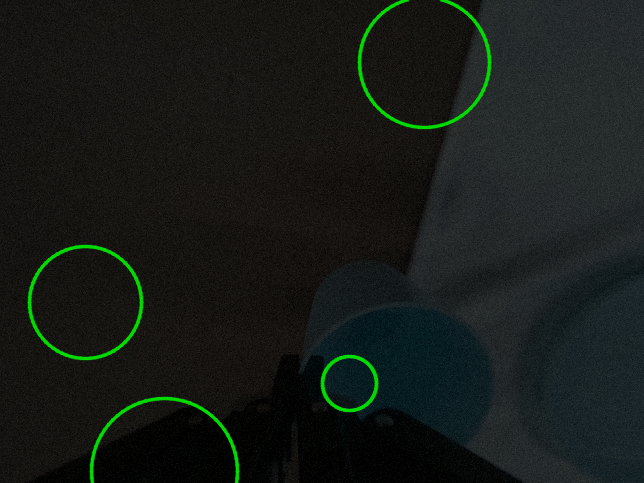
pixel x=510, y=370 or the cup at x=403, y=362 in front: cup at x=403, y=362
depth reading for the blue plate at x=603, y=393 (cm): 29.1
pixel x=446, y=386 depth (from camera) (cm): 17.4
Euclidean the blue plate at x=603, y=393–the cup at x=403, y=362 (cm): 19.8
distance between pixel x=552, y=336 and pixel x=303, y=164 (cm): 21.8
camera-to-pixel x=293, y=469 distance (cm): 22.5
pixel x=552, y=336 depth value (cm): 28.3
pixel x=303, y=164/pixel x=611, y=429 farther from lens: pixel x=611, y=429
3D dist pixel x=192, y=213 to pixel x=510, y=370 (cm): 25.6
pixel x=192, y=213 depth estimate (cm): 26.0
